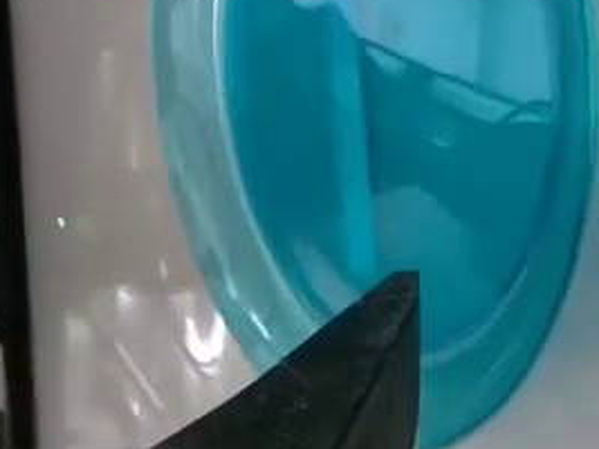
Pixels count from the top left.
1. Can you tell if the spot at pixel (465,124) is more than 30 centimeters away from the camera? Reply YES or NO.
NO
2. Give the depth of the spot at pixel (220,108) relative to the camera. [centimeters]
20.3 centimeters.
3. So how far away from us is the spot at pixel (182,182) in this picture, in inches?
Estimated at 8.7 inches.
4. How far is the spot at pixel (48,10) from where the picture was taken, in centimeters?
Around 37.8 centimeters.
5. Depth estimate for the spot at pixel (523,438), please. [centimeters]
Its depth is about 13.3 centimeters.
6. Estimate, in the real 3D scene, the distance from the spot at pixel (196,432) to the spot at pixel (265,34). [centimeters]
Roughly 13.2 centimeters.
